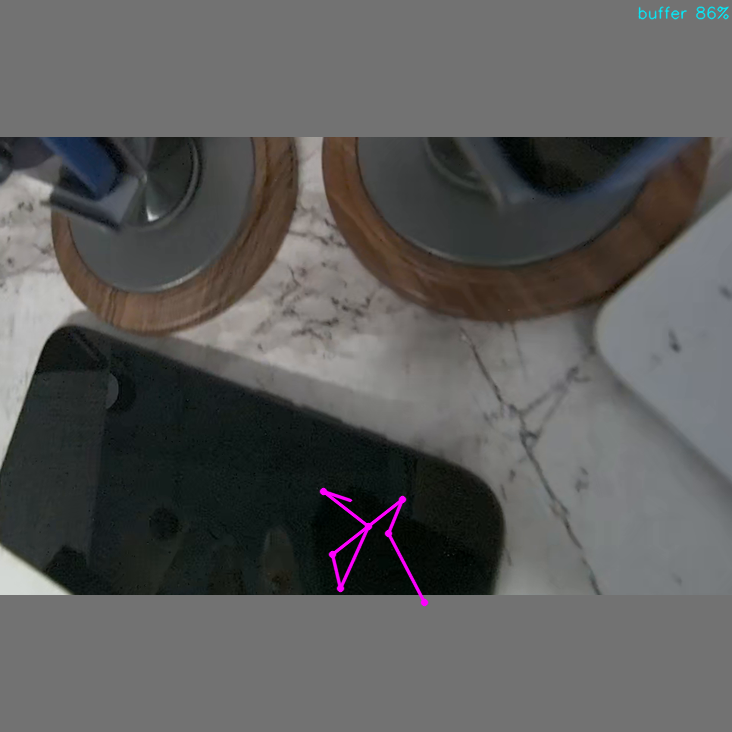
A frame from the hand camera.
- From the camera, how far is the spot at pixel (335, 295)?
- 152 millimetres
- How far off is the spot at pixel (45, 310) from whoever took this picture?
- 165 millimetres
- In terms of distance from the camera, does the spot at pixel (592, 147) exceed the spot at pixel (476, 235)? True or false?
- false
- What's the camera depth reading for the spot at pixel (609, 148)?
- 70 millimetres
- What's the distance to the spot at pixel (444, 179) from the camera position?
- 140 millimetres
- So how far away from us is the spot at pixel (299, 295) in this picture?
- 154 millimetres
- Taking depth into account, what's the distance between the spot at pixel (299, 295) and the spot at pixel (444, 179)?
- 51 millimetres
